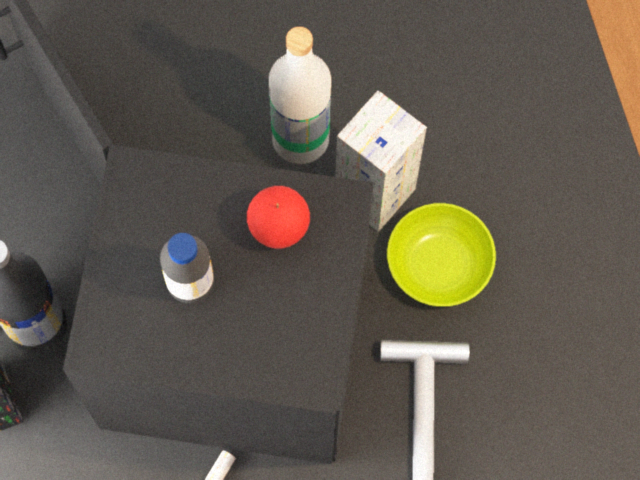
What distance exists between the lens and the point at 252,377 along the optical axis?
172.8 cm

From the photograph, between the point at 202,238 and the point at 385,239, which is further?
the point at 385,239

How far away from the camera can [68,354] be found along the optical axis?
5.691 ft

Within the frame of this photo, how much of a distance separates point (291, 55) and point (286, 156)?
0.871 ft

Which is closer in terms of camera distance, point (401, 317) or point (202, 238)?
point (202, 238)

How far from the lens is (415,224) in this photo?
207.6 centimetres

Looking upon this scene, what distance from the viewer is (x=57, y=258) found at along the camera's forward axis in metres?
2.079

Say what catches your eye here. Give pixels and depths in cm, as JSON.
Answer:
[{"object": "hammer", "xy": [424, 390], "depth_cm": 200.0}, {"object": "bowl", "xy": [441, 254], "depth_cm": 208.0}]

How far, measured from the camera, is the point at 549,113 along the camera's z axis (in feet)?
7.048

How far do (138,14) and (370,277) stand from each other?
1.606 ft

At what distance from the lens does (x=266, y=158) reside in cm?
212.5

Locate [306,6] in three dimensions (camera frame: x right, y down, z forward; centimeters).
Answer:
(-1.9, -32.0, 219.6)

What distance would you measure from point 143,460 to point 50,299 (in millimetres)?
240

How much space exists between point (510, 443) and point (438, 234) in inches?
11.30

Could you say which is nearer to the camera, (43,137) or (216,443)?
(216,443)

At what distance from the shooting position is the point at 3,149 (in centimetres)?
212.7

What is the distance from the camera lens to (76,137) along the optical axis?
207.3 cm

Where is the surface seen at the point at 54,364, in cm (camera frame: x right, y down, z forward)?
(-33.7, 15.8, 203.4)
